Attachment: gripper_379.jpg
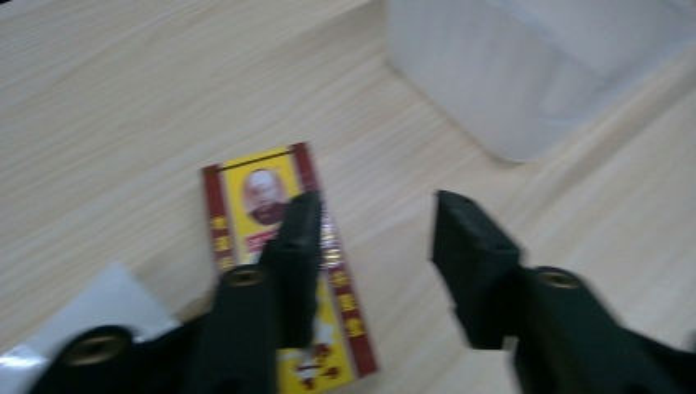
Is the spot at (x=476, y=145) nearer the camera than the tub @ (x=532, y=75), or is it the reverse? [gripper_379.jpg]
The tub @ (x=532, y=75)
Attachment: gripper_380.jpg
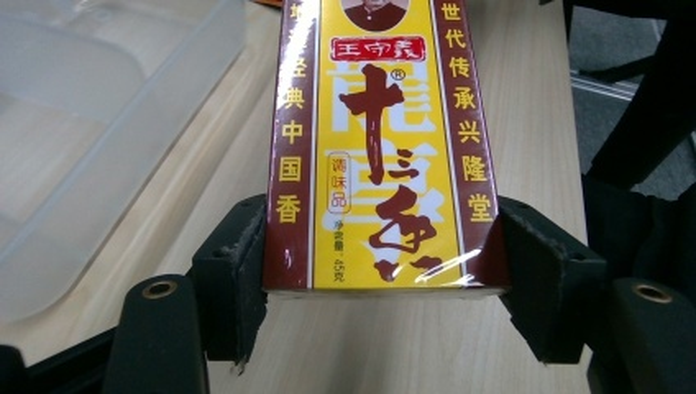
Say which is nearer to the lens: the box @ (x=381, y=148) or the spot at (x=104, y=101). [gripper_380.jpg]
The box @ (x=381, y=148)
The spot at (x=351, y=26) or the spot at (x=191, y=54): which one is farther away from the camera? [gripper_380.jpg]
The spot at (x=191, y=54)
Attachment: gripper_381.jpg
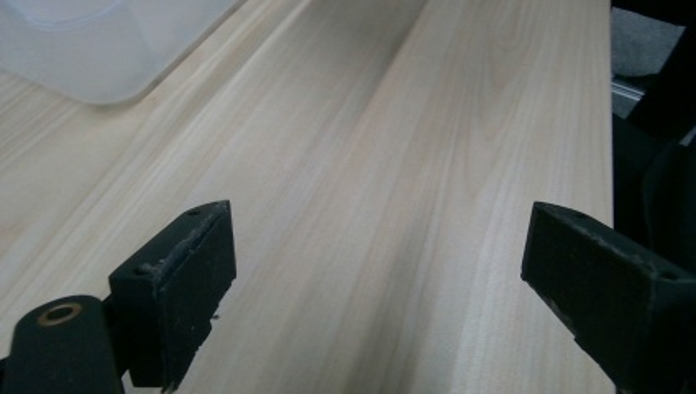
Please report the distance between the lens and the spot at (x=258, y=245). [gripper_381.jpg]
Approx. 14.7 centimetres
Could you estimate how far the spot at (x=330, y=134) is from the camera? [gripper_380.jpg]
Approx. 8.6 centimetres
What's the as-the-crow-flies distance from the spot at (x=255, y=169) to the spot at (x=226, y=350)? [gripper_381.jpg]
Approx. 7.8 centimetres
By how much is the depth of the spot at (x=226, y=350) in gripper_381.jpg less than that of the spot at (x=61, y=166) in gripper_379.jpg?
8.9 centimetres
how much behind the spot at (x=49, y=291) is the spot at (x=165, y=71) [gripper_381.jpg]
Approx. 5.7 centimetres
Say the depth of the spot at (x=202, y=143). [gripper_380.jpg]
Approx. 20.6 centimetres
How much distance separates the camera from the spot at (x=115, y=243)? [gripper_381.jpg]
Approx. 14.1 centimetres
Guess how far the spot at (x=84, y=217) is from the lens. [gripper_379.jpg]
Approx. 19.9 centimetres
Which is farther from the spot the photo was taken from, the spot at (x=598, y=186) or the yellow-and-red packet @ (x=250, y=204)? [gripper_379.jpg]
The spot at (x=598, y=186)
